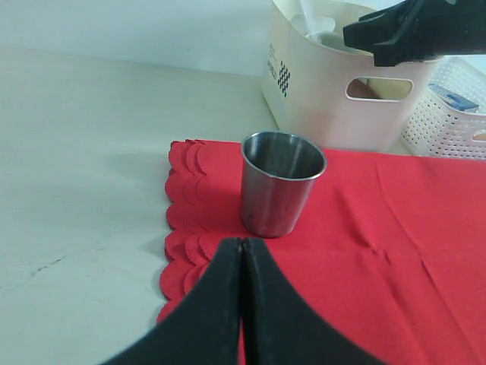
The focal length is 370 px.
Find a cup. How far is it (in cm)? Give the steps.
Position in the image: (284, 163)
Edge pixels: (281, 235), (285, 133)
Size in the image = √((285 - 281)² + (235 - 133)²) = 102 px
Actual size ≈ 9.6 cm
Depth = focal length × actual size / size in the image = 370 × 9.6 / 102 = 34.8 cm
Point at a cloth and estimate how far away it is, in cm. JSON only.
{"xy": [383, 252], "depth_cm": 36.0}
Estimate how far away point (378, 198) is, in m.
0.419
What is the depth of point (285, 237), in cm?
35.9
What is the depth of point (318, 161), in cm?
32.8
